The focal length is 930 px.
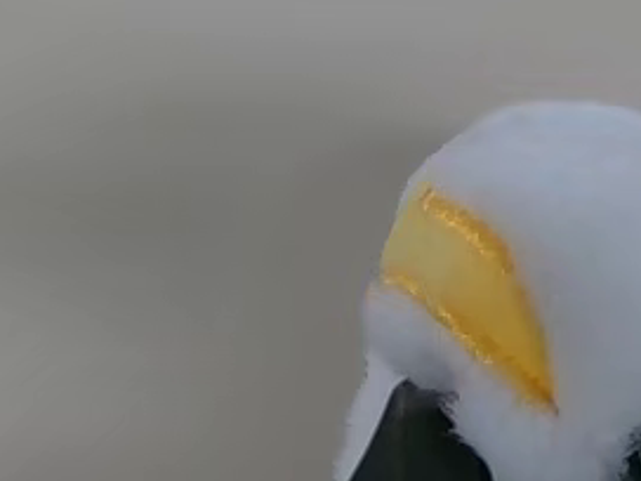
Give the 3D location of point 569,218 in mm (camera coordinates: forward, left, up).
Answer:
(72, -20, 2)

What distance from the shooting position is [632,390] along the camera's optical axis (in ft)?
0.224

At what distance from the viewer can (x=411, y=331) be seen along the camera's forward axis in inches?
3.12

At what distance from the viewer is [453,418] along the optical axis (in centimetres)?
7.2

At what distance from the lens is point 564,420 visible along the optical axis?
0.221ft

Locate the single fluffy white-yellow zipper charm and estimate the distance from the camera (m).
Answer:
[552,298], 0.070 m

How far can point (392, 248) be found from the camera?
0.086m

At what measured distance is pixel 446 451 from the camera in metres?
0.069

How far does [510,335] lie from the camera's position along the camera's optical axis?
0.071 metres

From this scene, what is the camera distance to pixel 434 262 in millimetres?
78

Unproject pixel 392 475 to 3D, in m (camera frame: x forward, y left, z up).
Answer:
(0.067, -0.005, -0.017)
